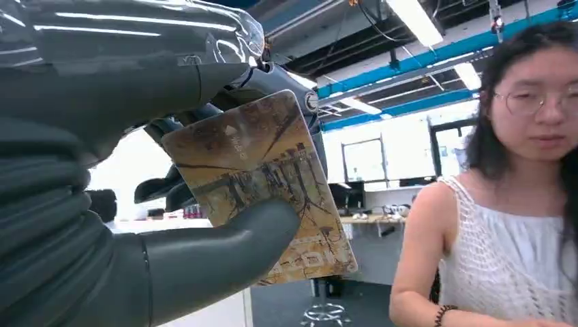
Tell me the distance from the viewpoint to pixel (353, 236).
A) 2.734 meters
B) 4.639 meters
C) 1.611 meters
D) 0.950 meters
A) 2.734 meters
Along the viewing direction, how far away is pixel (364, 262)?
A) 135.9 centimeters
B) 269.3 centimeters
B) 269.3 centimeters
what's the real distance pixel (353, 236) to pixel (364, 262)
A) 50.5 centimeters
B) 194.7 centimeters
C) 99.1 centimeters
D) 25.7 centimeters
D) 25.7 centimeters
